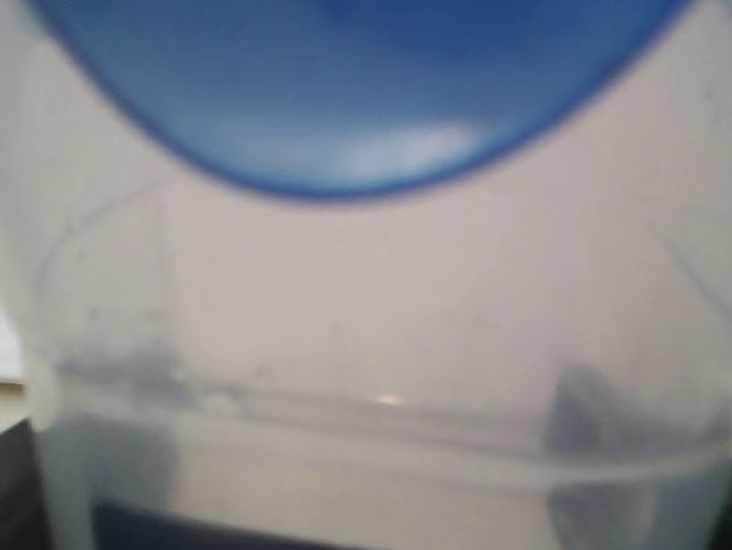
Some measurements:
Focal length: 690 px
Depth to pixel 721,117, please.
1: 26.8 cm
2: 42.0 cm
1
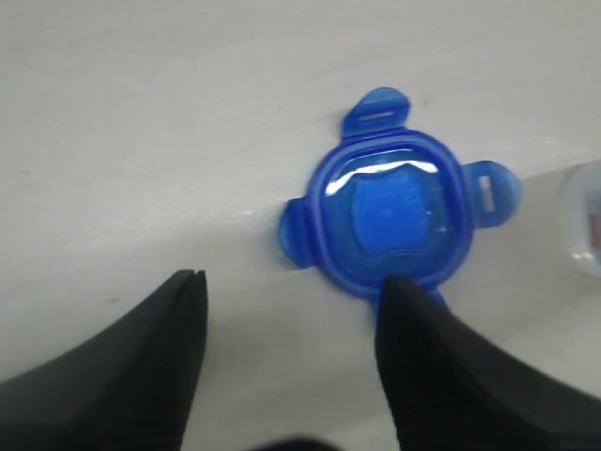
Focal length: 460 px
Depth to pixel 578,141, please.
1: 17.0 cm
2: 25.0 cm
2
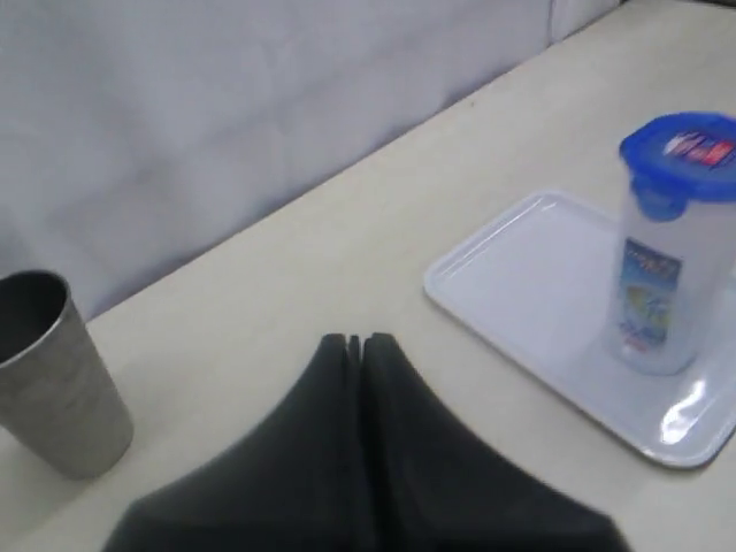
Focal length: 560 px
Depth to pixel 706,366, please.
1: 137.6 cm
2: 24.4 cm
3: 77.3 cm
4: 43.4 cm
4
